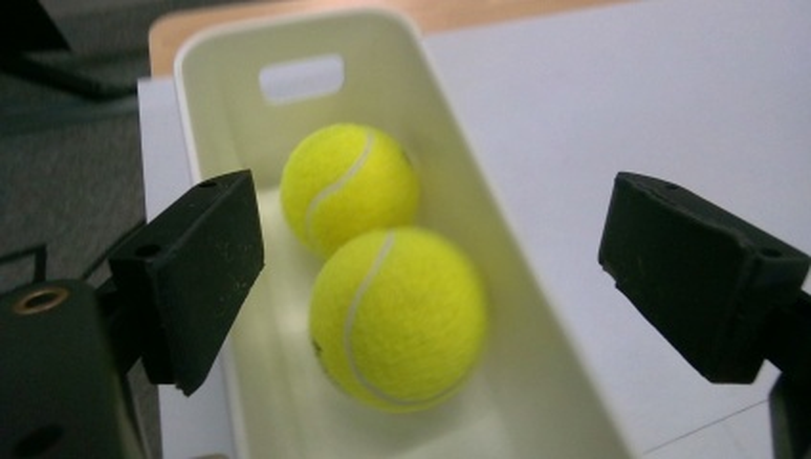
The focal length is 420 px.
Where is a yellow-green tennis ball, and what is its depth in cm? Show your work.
Location: (398, 308)
Endpoints: (398, 228), (398, 412)
Size in pixels = 412 - 228 = 184 px
Physical size ≈ 6.7 cm
Distance from the camera = focal length × physical size / size in pixels = 420 × 6.7 / 184 = 15.3 cm
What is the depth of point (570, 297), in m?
0.226
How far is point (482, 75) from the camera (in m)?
0.305
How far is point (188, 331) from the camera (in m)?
0.070
